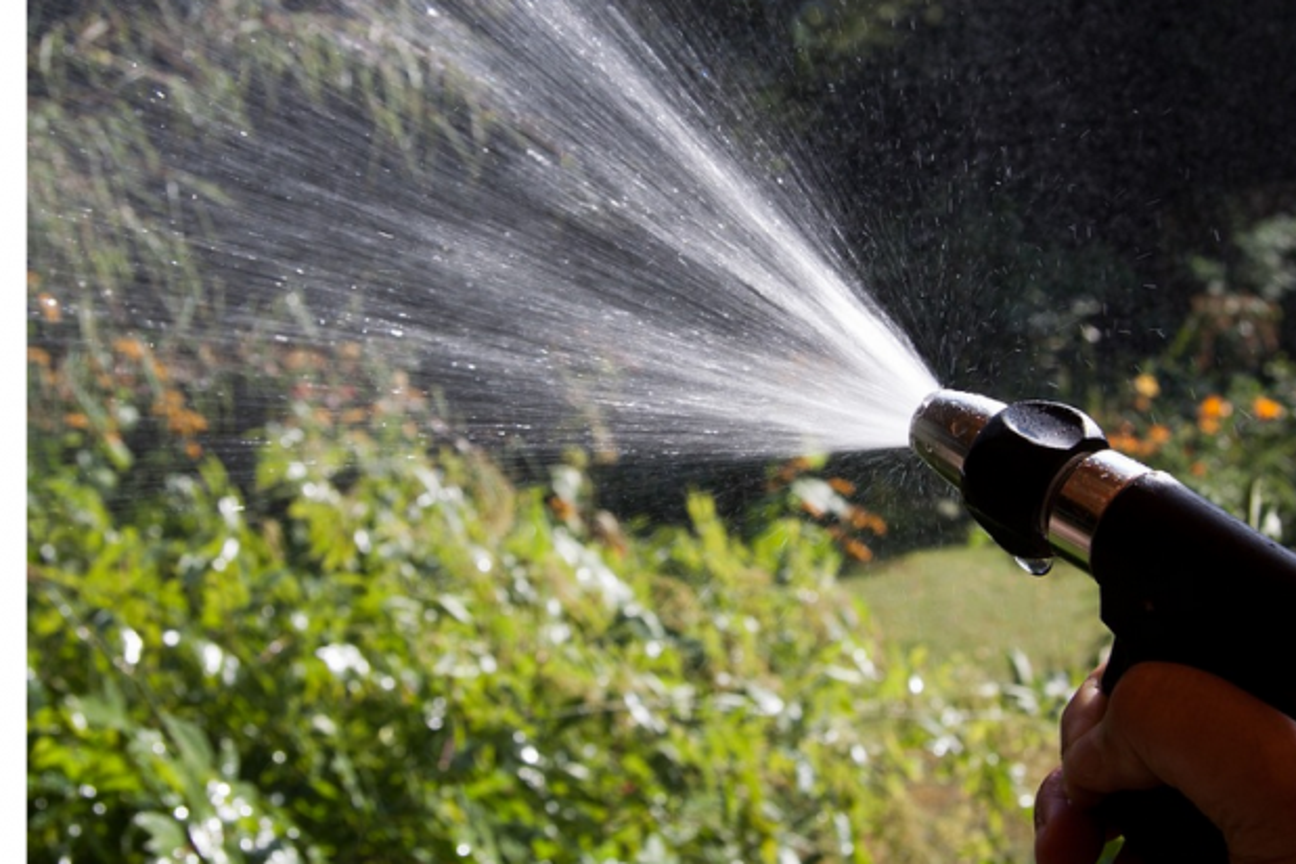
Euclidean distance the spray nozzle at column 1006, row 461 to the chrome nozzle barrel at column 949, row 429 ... 36 mm
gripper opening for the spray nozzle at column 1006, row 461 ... 39 mm
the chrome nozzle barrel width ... 26 mm
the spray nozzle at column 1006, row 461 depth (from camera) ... 543 mm
